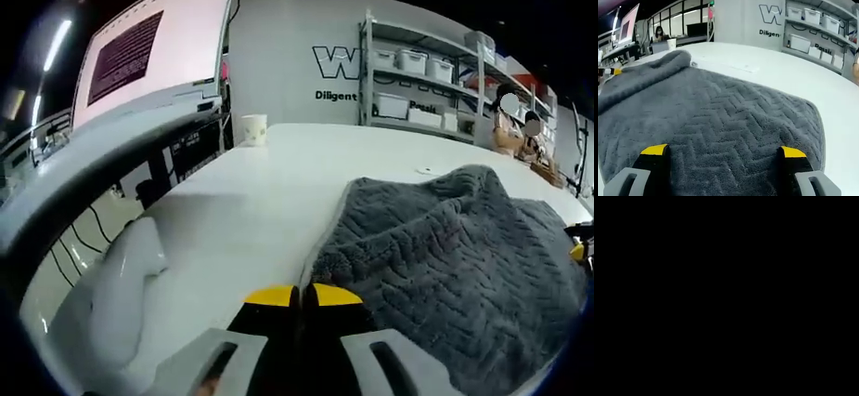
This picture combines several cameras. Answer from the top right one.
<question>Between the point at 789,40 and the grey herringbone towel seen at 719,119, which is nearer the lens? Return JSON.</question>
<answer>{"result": "grey herringbone towel seen at 719,119"}</answer>
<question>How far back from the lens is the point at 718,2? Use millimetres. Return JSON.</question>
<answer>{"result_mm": 2018}</answer>
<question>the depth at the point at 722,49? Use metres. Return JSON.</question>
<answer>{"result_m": 0.641}</answer>
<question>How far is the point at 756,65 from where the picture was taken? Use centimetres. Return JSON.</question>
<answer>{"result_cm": 39.5}</answer>
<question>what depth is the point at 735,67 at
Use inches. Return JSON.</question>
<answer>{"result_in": 13.8}</answer>
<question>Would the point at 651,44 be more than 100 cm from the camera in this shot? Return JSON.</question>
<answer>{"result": true}</answer>
